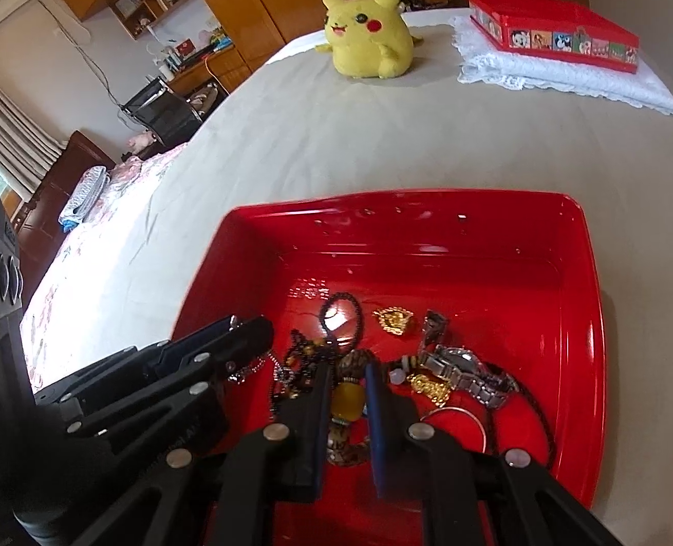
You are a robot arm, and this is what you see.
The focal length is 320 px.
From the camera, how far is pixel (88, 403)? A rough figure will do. 10 cm or so.
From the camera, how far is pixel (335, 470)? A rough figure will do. 17 cm or so.
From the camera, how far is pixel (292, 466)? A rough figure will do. 7 cm or so.
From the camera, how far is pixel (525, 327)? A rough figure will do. 17 cm or so.
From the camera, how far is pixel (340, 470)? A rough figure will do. 17 cm or so.
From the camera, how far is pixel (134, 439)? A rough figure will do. 7 cm or so.
